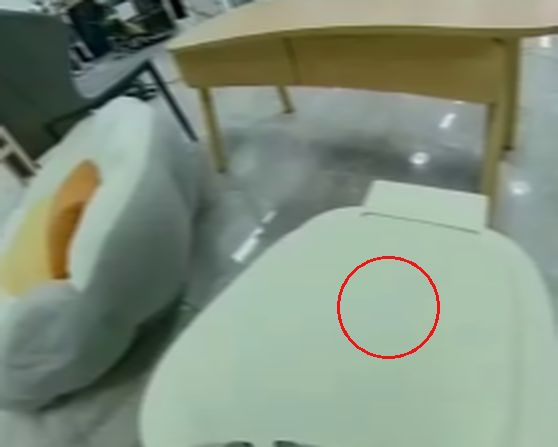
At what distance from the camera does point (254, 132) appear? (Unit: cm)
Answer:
Close to 130.8cm.
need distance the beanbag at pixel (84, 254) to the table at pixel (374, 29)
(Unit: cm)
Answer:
Close to 59.5cm.
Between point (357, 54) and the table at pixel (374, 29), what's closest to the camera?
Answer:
Looks like the table at pixel (374, 29).
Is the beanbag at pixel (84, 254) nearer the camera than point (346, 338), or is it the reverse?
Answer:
Point (346, 338) is the nearer one.
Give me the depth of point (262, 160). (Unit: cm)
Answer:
Depth: 113.6cm.
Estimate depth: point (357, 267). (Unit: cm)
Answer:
Roughly 20.9cm from the viewpoint.
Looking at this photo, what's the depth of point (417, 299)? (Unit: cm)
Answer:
Estimated at 18.1cm.
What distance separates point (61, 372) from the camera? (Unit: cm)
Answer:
Looks like 46.7cm.
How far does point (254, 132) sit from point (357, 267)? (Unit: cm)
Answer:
Best guess: 117.8cm.
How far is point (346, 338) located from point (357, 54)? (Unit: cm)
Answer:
It comes to 56.6cm.
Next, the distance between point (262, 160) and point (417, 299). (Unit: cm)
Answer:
Looks like 100.0cm.
